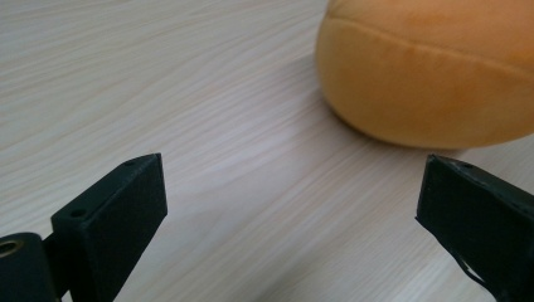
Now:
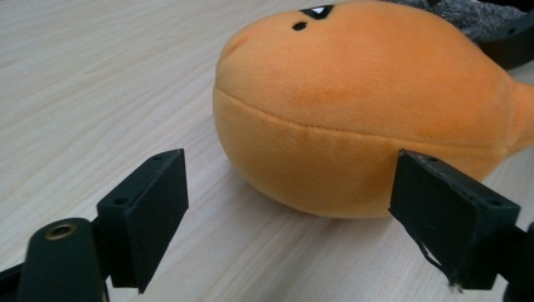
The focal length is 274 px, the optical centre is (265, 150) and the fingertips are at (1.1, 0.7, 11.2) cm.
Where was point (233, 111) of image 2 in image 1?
[349, 32]
